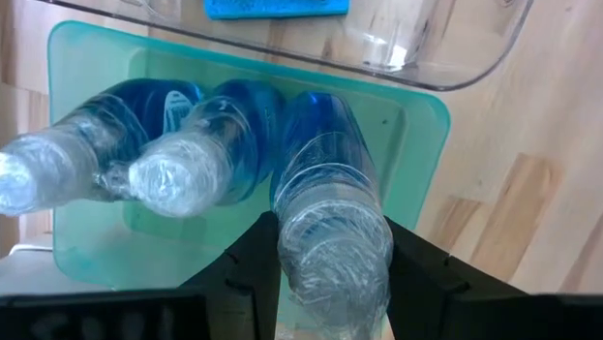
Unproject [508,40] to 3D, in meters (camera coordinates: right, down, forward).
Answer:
(0.163, -0.102, 0.244)

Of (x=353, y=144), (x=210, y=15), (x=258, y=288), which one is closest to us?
(x=258, y=288)

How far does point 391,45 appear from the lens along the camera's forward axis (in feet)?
0.828

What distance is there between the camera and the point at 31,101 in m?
0.290

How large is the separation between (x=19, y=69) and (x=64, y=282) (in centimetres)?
19.6

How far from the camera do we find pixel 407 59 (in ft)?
0.833

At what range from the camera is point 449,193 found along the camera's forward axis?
0.276 metres

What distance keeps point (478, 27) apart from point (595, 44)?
89mm

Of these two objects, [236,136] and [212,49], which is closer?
[236,136]

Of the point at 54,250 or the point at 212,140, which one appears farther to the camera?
the point at 54,250

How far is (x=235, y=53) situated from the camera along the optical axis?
0.864 feet

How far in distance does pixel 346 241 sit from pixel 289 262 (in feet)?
0.054

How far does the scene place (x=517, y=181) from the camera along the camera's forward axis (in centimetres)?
26.8

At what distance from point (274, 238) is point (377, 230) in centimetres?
2.8

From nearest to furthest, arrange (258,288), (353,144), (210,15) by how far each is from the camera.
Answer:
(258,288), (353,144), (210,15)

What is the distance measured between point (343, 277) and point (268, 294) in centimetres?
2.0

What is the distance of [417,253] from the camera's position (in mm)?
76

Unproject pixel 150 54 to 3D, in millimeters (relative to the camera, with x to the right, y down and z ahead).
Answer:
(-129, -98, 267)

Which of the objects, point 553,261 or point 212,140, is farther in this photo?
point 553,261

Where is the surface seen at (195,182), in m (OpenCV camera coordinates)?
(-0.039, 0.005, 0.116)

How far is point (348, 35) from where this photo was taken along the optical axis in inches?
9.98

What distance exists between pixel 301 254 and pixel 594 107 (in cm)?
29.9

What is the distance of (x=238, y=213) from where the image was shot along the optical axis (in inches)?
11.65
